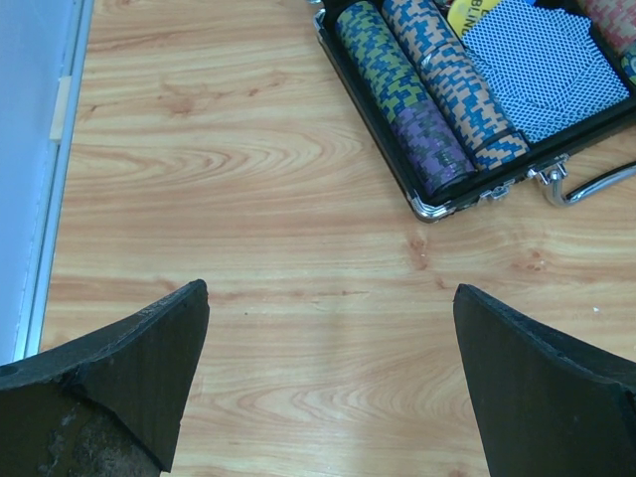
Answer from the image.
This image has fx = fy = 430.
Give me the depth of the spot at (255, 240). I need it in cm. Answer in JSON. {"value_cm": 36.7}
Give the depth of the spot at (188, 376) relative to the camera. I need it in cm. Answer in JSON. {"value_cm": 12.9}
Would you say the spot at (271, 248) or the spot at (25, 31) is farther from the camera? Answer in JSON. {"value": "spot at (25, 31)"}
